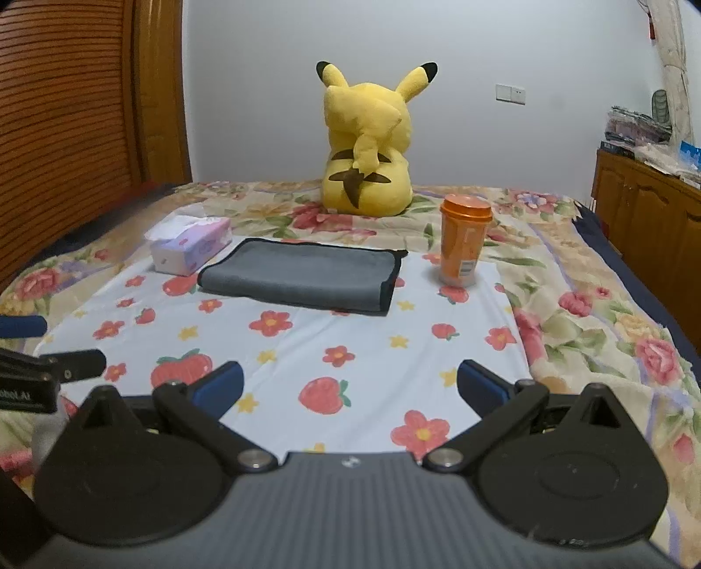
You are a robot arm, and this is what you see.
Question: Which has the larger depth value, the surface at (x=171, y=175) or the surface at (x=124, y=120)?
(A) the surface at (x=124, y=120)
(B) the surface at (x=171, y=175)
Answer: (B)

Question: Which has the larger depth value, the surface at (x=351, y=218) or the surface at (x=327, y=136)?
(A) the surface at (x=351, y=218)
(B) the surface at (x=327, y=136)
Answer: (B)

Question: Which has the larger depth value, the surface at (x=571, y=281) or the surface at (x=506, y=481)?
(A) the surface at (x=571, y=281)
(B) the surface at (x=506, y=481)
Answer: (A)

